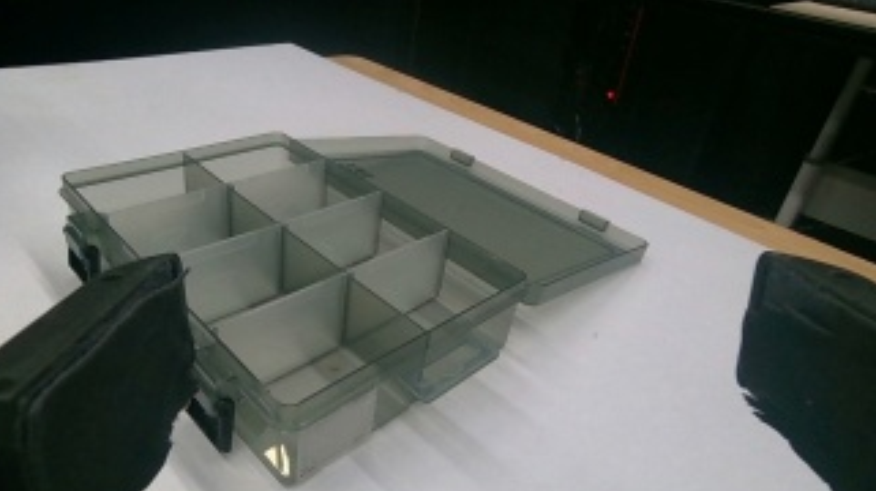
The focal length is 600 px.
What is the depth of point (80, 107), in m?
0.476
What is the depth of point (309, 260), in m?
0.267
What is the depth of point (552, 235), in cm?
37.3
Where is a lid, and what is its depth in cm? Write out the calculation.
Position in the image: (558, 241)
Edges: (323, 139), (598, 277)
Span in pixels = √((598 - 323)² + (277 - 139)²) = 308 px
Actual span ≈ 20.1 cm
Depth = focal length × actual span / span in pixels = 600 × 20.1 / 308 = 39.2 cm
